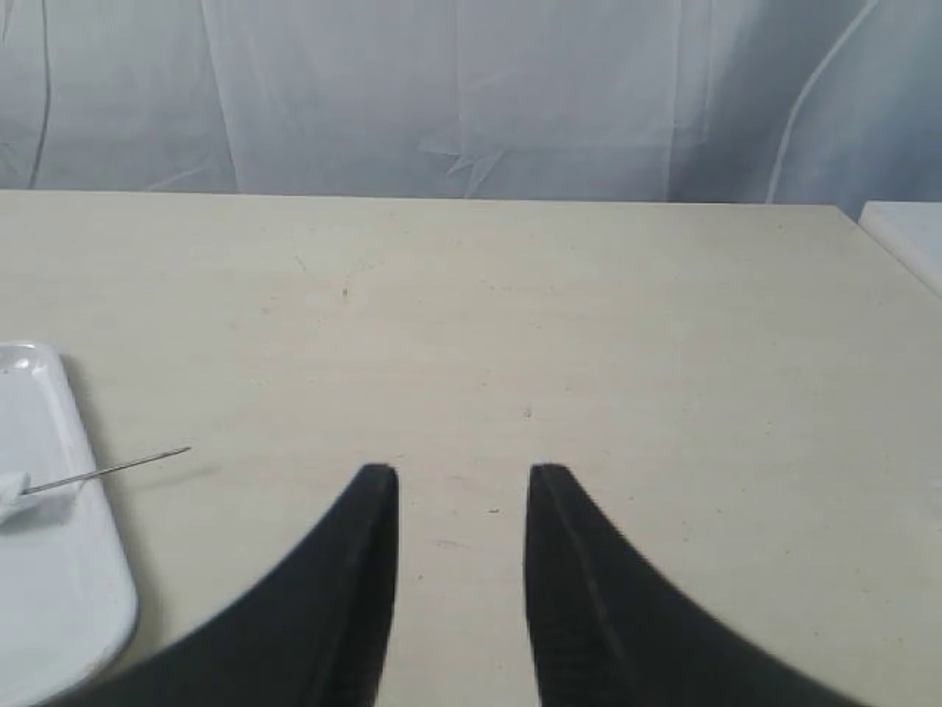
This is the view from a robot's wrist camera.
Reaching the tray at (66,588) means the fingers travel 17.1 centimeters left, 14.5 centimeters down and 15.6 centimeters forward.
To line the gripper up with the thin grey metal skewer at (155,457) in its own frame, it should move 16.2 centimeters left and 12.9 centimeters down.
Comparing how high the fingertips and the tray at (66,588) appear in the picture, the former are higher.
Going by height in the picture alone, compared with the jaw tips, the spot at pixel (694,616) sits lower.
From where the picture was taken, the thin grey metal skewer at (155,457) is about 38.5 centimeters away.
